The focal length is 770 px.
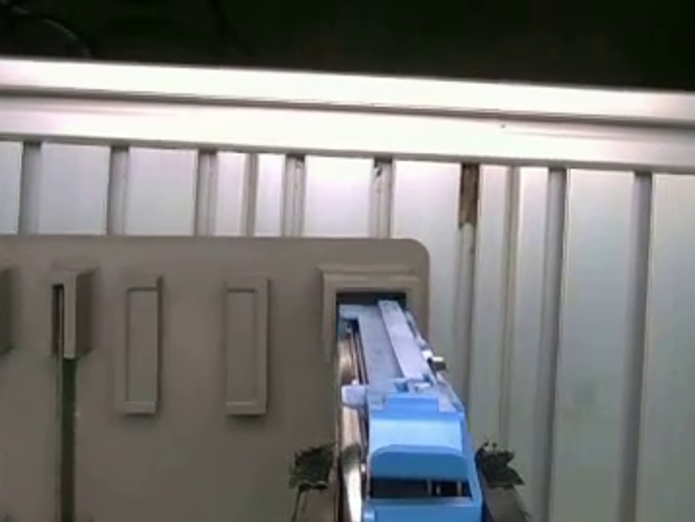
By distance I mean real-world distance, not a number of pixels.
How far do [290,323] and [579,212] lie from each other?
5.52 inches

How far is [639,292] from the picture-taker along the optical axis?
0.354m

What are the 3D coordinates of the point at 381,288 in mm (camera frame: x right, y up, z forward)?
(14, -11, 314)

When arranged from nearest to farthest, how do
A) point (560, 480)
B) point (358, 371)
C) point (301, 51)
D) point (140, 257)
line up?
point (358, 371) < point (140, 257) < point (560, 480) < point (301, 51)

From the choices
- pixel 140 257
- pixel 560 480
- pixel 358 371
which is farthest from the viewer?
pixel 560 480

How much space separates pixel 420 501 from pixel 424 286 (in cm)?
20.9

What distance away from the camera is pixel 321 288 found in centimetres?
34.1

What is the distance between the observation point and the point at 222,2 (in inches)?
44.76

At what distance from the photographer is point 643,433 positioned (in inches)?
14.15

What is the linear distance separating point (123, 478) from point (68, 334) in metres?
0.073

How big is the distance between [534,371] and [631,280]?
0.061 metres

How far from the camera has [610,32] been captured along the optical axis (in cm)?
114.3

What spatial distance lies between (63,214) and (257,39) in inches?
33.77

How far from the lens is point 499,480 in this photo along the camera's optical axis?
0.148 metres

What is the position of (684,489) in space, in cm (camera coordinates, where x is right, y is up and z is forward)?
(15.5, -10.5, 36.2)

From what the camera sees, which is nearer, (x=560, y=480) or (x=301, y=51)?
(x=560, y=480)

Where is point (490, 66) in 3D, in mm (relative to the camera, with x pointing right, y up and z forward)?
(217, 295, 1148)

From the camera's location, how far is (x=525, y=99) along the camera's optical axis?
344mm

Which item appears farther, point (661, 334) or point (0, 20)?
point (0, 20)

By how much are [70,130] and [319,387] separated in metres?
0.160

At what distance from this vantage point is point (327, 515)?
0.137 metres

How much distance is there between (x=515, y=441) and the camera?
358 millimetres
